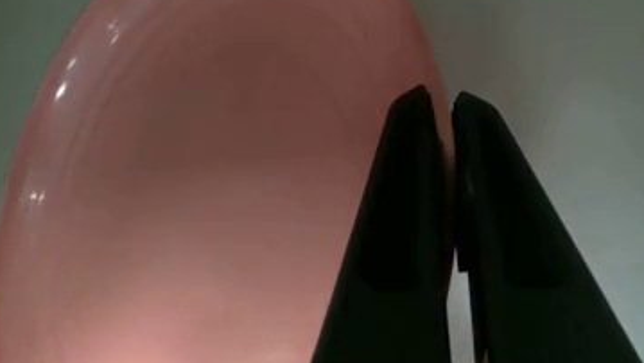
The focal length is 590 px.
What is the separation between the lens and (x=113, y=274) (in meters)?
0.184

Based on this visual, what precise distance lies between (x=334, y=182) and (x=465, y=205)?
0.191ft

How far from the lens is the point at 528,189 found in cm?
8.8

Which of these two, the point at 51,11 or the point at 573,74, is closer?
the point at 573,74

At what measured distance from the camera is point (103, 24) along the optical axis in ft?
0.611

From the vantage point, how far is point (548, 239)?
8.1 centimetres

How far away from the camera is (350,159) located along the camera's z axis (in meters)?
0.145

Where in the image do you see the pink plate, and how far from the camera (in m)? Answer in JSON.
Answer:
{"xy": [219, 162], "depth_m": 0.169}

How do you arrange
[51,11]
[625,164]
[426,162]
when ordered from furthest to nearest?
[51,11]
[625,164]
[426,162]

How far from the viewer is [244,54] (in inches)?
6.48

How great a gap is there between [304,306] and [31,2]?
24.4 centimetres

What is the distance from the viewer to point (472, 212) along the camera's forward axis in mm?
88

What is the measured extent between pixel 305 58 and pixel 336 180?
33 mm

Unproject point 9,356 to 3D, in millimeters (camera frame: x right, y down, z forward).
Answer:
(-91, 51, 190)

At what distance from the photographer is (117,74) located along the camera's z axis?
0.188 m

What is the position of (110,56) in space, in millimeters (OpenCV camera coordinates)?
(-65, -39, 188)

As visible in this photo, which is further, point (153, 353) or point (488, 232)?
point (153, 353)

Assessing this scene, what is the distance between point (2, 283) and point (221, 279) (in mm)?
77
